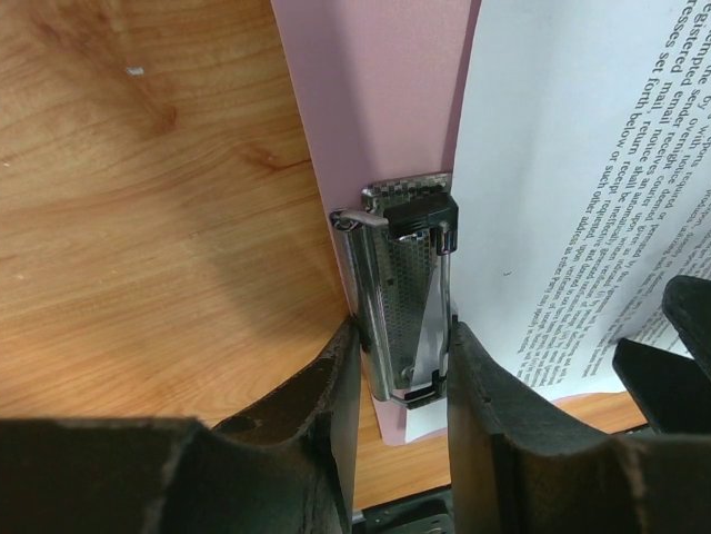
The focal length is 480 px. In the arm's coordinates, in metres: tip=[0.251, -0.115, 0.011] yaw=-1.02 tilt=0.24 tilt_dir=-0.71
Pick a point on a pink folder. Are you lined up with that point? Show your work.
Pink folder: pixel (377, 52)
Going straight down, the gripper lands at: (406, 328)
Error right in the image: about -0.006 m
Error up in the image: about 0.085 m
Image right, in the arm's axes = (cos(yaw), sin(yaw)) = (cos(-1.02), sin(-1.02)) = (0.523, -0.852)
Image up, in the arm's axes = (-sin(yaw), cos(yaw)) = (0.852, 0.523)
Move = error right * image right + error up * image up = -0.006 * (0.523, -0.852) + 0.085 * (0.852, 0.523) = (0.069, 0.050) m
New position = tip + move = (0.251, -0.115) + (0.069, 0.050) = (0.320, -0.065) m
Distance to move = sqrt(0.069^2 + 0.050^2) = 0.085 m
Lined up (within 0.02 m)? 0.085 >= 0.02, so no
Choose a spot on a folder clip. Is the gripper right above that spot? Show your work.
Folder clip: pixel (397, 244)
Going straight down, the gripper lands at: (406, 328)
Error right in the image: about -0.004 m
Error up in the image: about 0.043 m
Image right, in the arm's axes = (cos(yaw), sin(yaw)) = (cos(-1.02), sin(-1.02)) = (0.523, -0.852)
Image up, in the arm's axes = (-sin(yaw), cos(yaw)) = (0.852, 0.523)
Move = error right * image right + error up * image up = -0.004 * (0.523, -0.852) + 0.043 * (0.852, 0.523) = (0.035, 0.026) m
New position = tip + move = (0.251, -0.115) + (0.035, 0.026) = (0.286, -0.089) m
Distance to move = sqrt(0.035^2 + 0.026^2) = 0.044 m
Lined up (within 0.02 m)? 0.044 >= 0.02, so no
